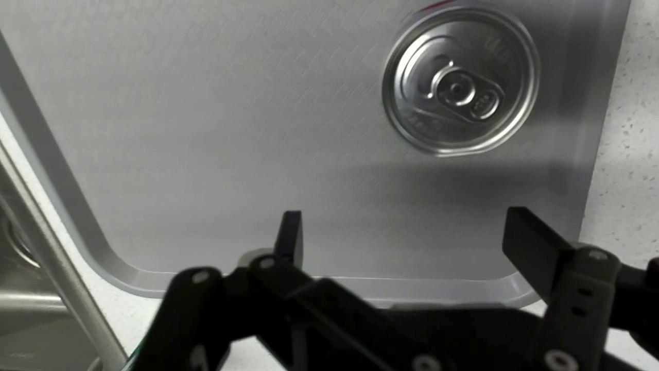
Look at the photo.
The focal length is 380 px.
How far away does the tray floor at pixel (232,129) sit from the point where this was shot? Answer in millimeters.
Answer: ~275 mm
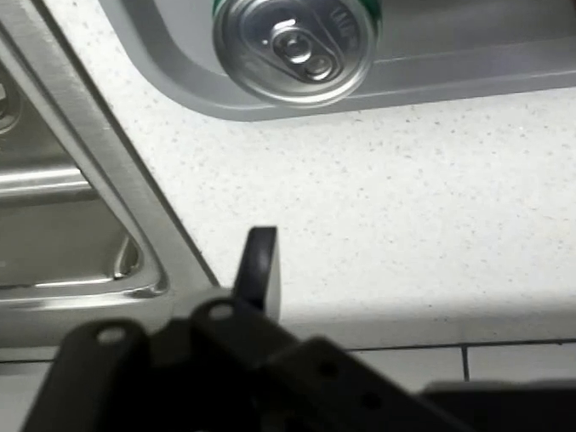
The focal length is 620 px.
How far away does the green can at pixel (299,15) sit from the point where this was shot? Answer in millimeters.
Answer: ~190 mm
